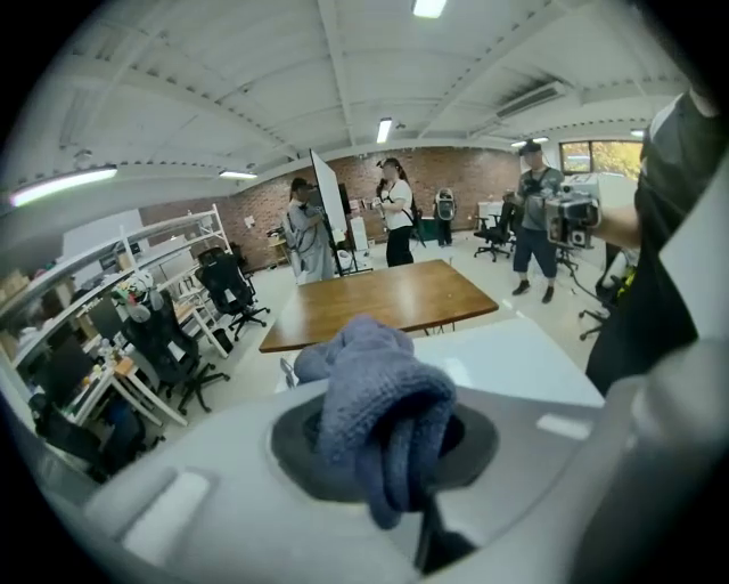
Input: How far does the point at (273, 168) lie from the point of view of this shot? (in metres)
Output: ~3.58 meters
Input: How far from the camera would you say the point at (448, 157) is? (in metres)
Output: ~3.50 meters
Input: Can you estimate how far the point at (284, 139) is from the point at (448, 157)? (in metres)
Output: ~3.83 meters
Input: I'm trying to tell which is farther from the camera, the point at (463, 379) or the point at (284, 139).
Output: the point at (284, 139)
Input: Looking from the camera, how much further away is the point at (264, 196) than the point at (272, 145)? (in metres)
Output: ~1.48 meters
